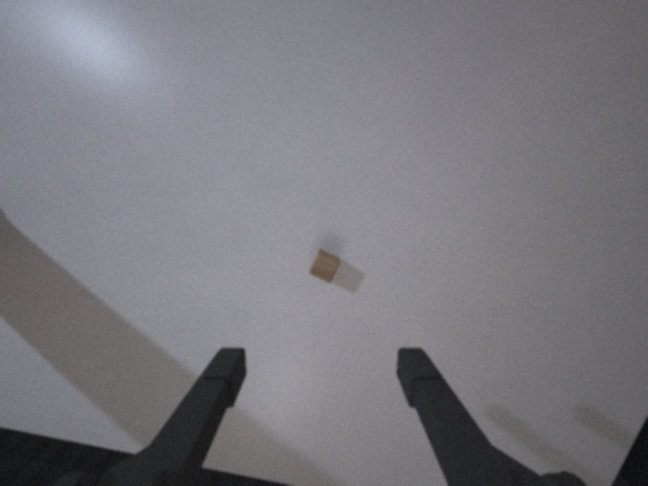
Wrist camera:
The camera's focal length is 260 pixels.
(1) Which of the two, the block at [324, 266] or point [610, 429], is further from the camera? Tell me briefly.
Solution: Farther: point [610, 429]
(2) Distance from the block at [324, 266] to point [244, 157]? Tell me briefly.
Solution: Roughly 11.4 centimeters.
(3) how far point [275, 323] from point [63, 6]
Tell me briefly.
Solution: I get 30.8 centimeters.
